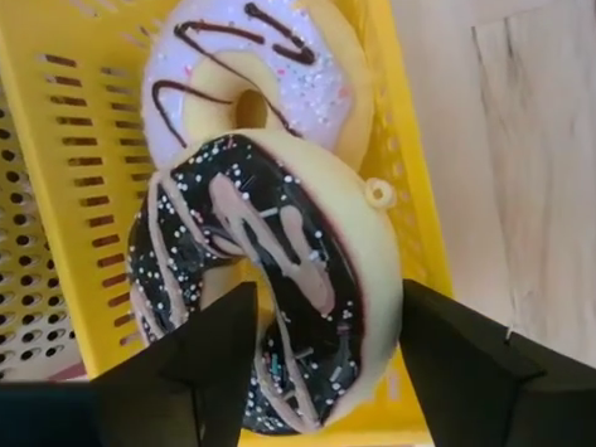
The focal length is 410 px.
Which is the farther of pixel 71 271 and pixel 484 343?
pixel 71 271

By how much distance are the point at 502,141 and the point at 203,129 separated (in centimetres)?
9.5

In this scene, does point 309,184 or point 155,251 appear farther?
point 155,251

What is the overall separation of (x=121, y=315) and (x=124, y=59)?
0.302ft

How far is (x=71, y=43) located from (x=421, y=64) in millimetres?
116

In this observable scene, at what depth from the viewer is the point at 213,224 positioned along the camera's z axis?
0.315 ft

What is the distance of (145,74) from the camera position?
0.124 metres

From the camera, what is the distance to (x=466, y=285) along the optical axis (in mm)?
143

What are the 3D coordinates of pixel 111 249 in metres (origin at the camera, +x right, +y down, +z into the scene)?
(-0.064, 0.009, 0.139)

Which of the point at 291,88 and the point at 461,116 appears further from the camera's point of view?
the point at 461,116

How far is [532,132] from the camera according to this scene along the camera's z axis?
5.13 inches

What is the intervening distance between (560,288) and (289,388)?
0.100 meters

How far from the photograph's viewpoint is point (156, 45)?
12.2cm

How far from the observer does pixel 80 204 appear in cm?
13.2

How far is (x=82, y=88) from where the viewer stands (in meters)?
0.136

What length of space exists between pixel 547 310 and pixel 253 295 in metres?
0.105

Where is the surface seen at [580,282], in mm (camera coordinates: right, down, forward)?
(93, 19, 134)

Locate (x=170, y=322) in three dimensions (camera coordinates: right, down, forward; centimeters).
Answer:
(-3.3, 2.6, 10.6)

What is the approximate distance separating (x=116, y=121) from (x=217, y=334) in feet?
0.344

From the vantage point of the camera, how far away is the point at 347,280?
0.272 feet

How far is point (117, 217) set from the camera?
0.142 m

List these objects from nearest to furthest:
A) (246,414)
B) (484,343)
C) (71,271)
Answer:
(484,343)
(246,414)
(71,271)

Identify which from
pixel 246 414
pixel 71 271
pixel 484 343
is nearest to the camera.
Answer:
pixel 484 343
